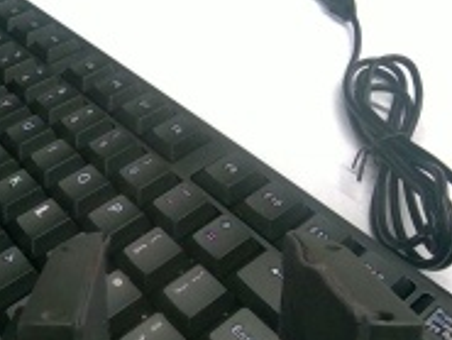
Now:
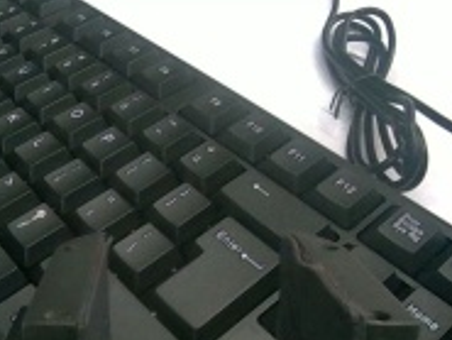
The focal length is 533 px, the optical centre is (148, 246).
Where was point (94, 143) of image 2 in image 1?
[101, 213]
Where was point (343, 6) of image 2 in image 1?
[365, 50]
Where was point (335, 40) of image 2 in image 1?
[358, 89]
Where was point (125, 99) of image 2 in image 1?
[135, 162]
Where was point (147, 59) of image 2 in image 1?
[159, 115]
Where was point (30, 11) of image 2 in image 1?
[37, 56]
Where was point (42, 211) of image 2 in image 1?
hidden
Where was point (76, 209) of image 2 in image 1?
hidden
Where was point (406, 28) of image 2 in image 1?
[432, 74]
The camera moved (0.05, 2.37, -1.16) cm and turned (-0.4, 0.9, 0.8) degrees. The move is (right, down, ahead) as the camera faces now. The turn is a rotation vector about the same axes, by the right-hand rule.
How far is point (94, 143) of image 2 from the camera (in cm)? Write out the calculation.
Match in image 1: (101, 213)
Lens distortion: small
Without the rotation = (101, 213) rotated by (0.4, -0.9, -0.8) degrees = (92, 210)
Shift in y = 210 − 143 = 67 px
Pixels from centre = 210 − 246 = -36 px
Depth = (focal length × move down − pixels from centre × move ahead) ÷ shift = (533 × 2.37 − (-36) × (-1.16)) ÷ 67 = (1263.21 − 41.76) ÷ 67 = 1221.45 ÷ 67 = 18.2 cm
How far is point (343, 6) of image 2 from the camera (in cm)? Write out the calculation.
Match in image 1: (365, 50)
Lens distortion: small
Without the rotation = (365, 50) rotated by (0.4, -0.9, -0.8) degrees = (353, 44)
Shift in y = 44 − 6 = 38 px
Pixels from centre = 44 − 246 = -202 px
Depth = (focal length × move down − pixels from centre × move ahead) ÷ shift = (533 × 2.37 − (-202) × (-1.16)) ÷ 38 = (1263.21 − 234.32) ÷ 38 = 1028.89 ÷ 38 = 27.1 cm
